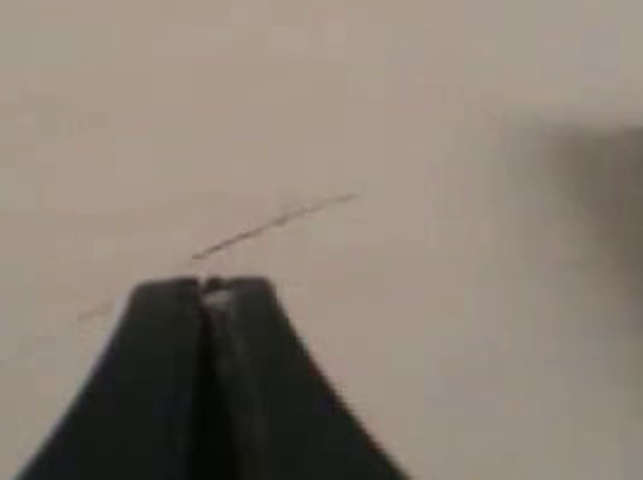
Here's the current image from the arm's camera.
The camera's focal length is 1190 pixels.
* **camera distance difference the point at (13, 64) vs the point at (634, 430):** 11.4 centimetres
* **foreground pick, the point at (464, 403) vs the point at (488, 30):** The point at (464, 403)
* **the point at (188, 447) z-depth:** 9.0 centimetres
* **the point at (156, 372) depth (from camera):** 9.7 centimetres
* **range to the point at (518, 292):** 37.5 centimetres
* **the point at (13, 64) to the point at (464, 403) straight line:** 22.3 centimetres
